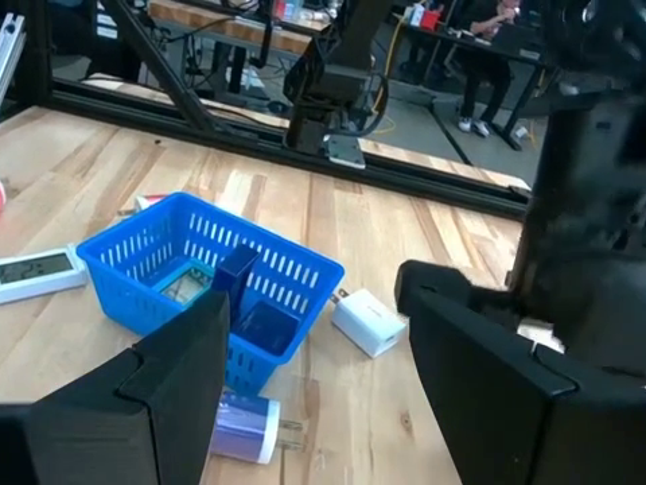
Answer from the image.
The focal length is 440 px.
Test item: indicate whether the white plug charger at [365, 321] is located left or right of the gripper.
right

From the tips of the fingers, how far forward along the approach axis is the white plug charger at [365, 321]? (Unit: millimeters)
196

